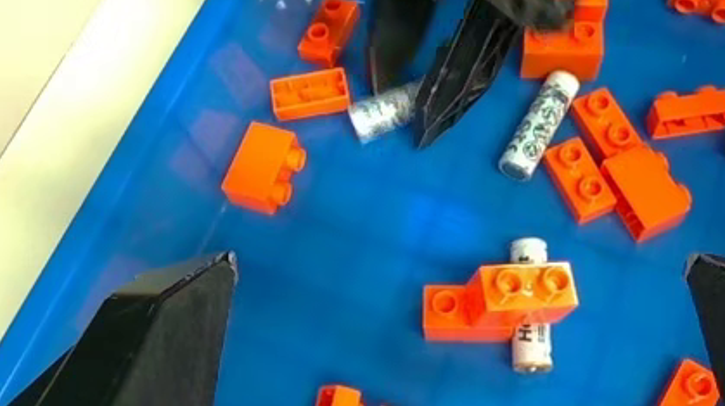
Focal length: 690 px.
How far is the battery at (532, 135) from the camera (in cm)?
27.3
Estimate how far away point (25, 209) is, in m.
0.28
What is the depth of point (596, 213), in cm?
25.0
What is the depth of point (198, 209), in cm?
25.4
